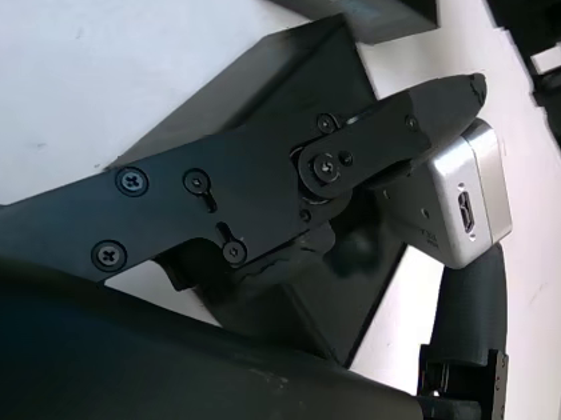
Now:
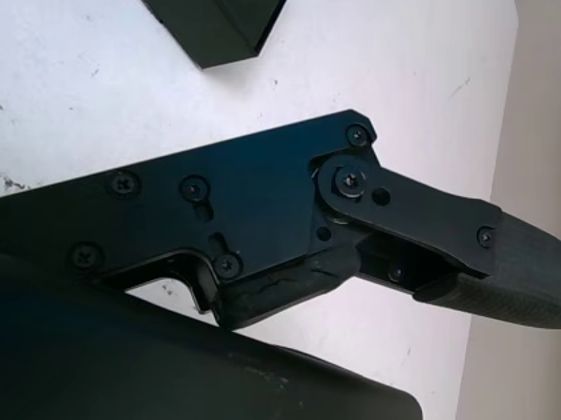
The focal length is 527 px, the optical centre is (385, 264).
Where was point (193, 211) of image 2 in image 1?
on the gripper
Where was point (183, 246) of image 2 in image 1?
on the gripper
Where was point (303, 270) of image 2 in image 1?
on the gripper
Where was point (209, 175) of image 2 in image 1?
on the gripper
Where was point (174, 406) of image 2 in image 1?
on the gripper
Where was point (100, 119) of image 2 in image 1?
out of view
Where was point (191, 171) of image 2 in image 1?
on the gripper
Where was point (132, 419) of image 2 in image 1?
on the gripper
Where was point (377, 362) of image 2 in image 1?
out of view
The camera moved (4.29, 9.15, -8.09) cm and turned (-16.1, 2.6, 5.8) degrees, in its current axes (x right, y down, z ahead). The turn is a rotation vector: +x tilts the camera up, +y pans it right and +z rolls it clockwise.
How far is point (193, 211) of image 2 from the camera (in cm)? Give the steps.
Same point in image 1: it moves with the camera, so can't triangulate
Depth ≈ 7.8 cm
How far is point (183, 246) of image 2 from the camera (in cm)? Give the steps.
Same point in image 1: it moves with the camera, so can't triangulate
Depth ≈ 7.6 cm
